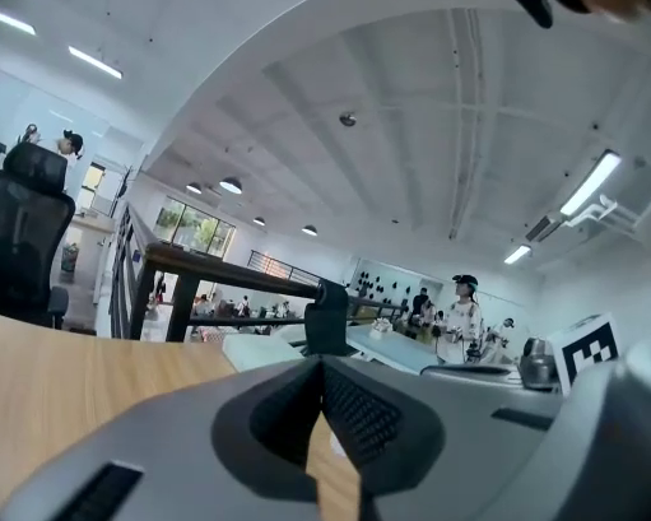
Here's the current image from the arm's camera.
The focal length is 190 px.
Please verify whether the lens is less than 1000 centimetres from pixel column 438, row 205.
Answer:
Yep.
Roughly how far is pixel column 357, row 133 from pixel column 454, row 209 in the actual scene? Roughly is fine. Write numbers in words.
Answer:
Two hundred fifty-six centimetres.
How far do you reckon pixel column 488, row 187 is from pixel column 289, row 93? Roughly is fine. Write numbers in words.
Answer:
Three hundred seventy-nine centimetres.
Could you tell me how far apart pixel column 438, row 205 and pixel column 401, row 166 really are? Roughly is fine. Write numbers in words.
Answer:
One hundred fifty-three centimetres.
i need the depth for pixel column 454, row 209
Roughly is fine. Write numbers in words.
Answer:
Three hundred sixty-six centimetres.
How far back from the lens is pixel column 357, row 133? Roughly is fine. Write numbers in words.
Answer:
Three hundred five centimetres.
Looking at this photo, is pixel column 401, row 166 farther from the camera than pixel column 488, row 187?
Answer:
Yep.
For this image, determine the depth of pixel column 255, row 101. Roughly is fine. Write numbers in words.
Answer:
Two hundred eighty-one centimetres.
